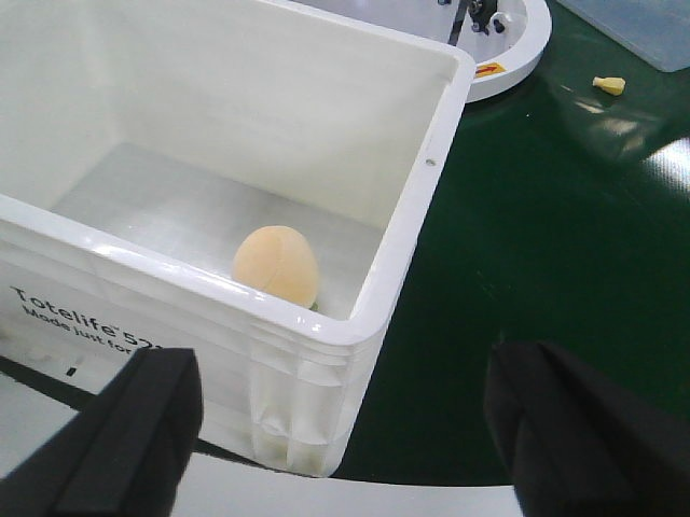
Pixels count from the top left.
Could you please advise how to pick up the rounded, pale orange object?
Grasp it gently around its sides from above so it isn't squashed or rolled away.

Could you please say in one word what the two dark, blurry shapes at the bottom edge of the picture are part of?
Gripper

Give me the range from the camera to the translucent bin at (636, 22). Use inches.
Estimated at 36.1in.

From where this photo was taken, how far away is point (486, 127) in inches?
About 27.5in from the camera.

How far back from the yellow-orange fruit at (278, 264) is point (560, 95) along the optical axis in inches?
Around 14.1in, I think.

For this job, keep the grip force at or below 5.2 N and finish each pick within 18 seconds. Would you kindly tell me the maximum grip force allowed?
5.2 N

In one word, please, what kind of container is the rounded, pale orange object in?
Bin

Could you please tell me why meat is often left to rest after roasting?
Resting helps the meat keep its juices when it is sliced.

